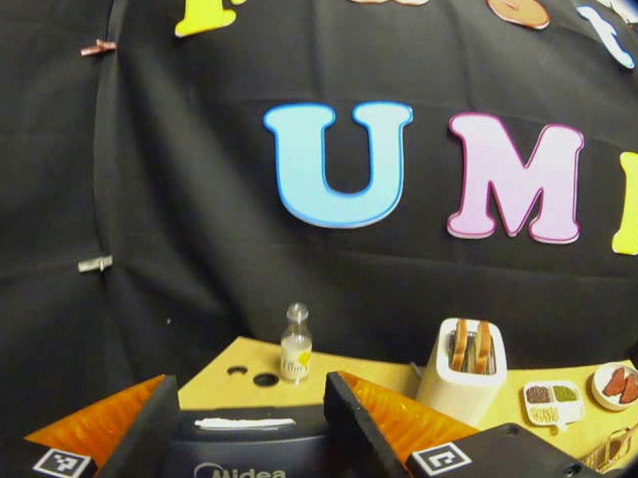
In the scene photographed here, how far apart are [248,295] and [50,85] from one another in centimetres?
82.6

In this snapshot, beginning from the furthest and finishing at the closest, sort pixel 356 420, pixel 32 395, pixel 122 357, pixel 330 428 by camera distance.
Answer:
pixel 122 357
pixel 32 395
pixel 330 428
pixel 356 420

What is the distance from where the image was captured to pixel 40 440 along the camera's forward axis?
0.174ft

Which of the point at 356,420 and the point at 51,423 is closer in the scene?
the point at 356,420

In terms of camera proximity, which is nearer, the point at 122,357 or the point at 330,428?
the point at 330,428

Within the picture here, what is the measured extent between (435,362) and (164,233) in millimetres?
708

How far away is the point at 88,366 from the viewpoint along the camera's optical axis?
2.143 feet

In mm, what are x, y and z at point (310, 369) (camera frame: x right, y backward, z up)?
(-7, -656, -323)

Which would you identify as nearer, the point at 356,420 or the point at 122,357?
the point at 356,420

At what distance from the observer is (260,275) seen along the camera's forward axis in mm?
726

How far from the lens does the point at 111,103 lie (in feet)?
2.280

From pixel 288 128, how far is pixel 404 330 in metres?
0.574

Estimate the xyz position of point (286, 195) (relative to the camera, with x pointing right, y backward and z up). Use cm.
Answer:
(-7.0, -70.1, 10.9)

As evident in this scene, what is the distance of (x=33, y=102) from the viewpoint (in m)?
0.490

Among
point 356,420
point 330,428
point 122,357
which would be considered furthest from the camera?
point 122,357

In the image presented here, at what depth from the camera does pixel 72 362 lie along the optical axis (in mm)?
605

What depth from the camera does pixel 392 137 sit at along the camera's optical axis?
642mm

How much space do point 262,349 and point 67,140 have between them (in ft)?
2.610

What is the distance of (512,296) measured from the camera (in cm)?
64.0

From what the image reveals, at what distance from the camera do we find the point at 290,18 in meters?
0.619

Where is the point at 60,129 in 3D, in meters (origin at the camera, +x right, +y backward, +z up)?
(-0.638, -0.581, 0.332)

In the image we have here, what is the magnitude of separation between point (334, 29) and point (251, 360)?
0.896 m

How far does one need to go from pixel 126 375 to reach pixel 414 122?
1.083 m
